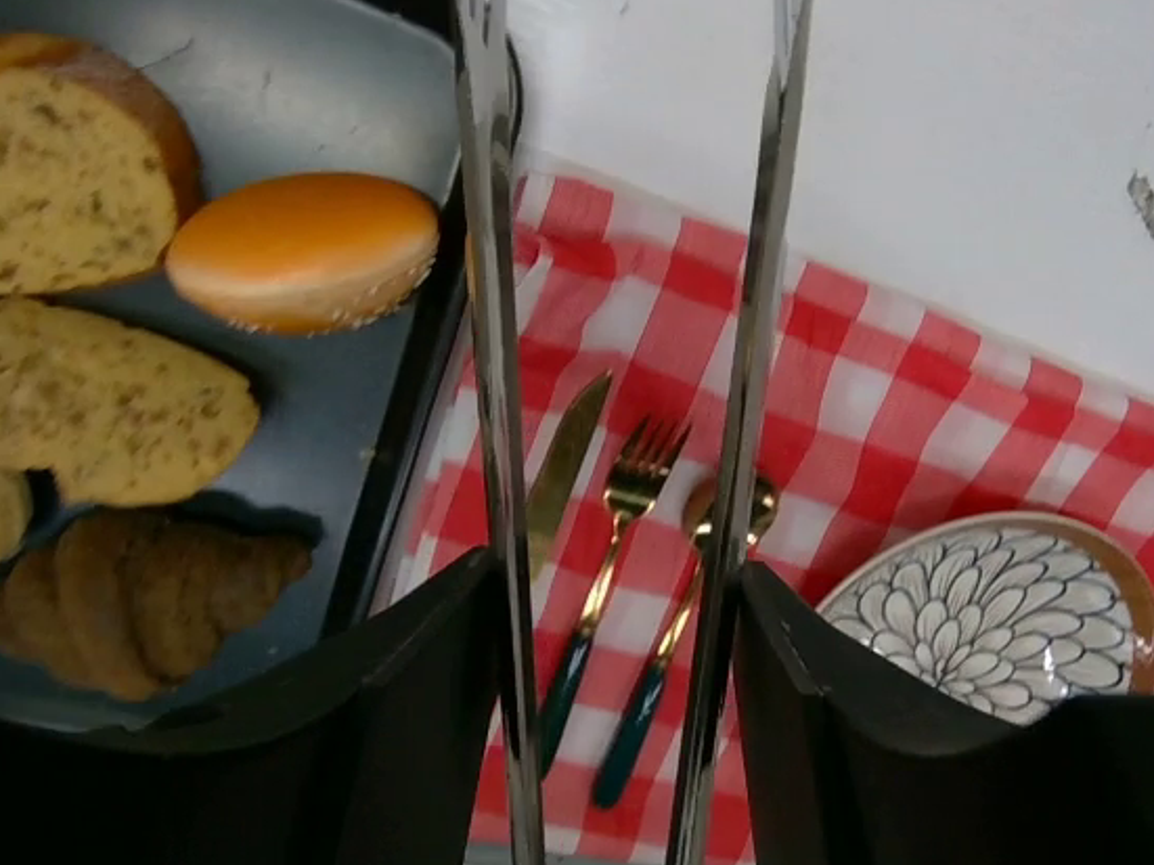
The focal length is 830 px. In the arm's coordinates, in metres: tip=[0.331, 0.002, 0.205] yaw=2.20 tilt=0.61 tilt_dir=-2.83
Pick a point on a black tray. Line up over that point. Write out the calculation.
Black tray: at (296, 70)
Spot straight below the gripper: (535, 378)
Gap right in the picture ≈ -0.077 m
Gap up in the picture ≈ 0.108 m
Picture right, in the arm's axes = (cos(yaw), sin(yaw)) = (cos(2.20), sin(2.20)) = (-0.589, 0.808)
Picture up, in the arm's axes = (-sin(yaw), cos(yaw)) = (-0.808, -0.589)
Move = gap right × picture right + gap up × picture up = -0.077 × (-0.589, 0.808) + 0.108 × (-0.808, -0.589) = (-0.042, -0.126) m
New position = tip + move = (0.331, 0.002) + (-0.042, -0.126) = (0.289, -0.124) m
Length of the move = √((-0.042)² + (-0.126)²) = 0.133 m
Lined up before moving (within 0.02 m)? 0.133 ≥ 0.02, so no
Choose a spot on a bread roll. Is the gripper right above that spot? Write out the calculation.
Bread roll: at (315, 250)
Spot straight below the gripper: (535, 378)
Gap right in the picture ≈ -0.070 m
Gap up in the picture ≈ 0.051 m
Picture right, in the arm's axes = (cos(yaw), sin(yaw)) = (cos(2.20), sin(2.20)) = (-0.589, 0.808)
Picture up, in the arm's axes = (-sin(yaw), cos(yaw)) = (-0.808, -0.589)
Move = gap right × picture right + gap up × picture up = -0.070 × (-0.589, 0.808) + 0.051 × (-0.808, -0.589) = (0.000, -0.087) m
New position = tip + move = (0.331, 0.002) + (0.000, -0.087) = (0.331, -0.085) m
Length of the move = √(0.000² + (-0.087)²) = 0.087 m
Lined up (within 0.02 m)? 0.087 ≥ 0.02, so no
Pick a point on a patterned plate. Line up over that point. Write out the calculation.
Patterned plate: at (1016, 610)
Spot straight below the gripper: (535, 378)
Gap right in the picture ≈ 0.230 m
Gap up in the picture ≈ -0.122 m
Picture right, in the arm's axes = (cos(yaw), sin(yaw)) = (cos(2.20), sin(2.20)) = (-0.589, 0.808)
Picture up, in the arm's axes = (-sin(yaw), cos(yaw)) = (-0.808, -0.589)
Move = gap right × picture right + gap up × picture up = 0.230 × (-0.589, 0.808) + (-0.122) × (-0.808, -0.589) = (-0.037, 0.258) m
New position = tip + move = (0.331, 0.002) + (-0.037, 0.258) = (0.294, 0.260) m
Length of the move = √((-0.037)² + 0.258²) = 0.261 m
Lined up before moving (within 0.02 m)? 0.261 ≥ 0.02, so no
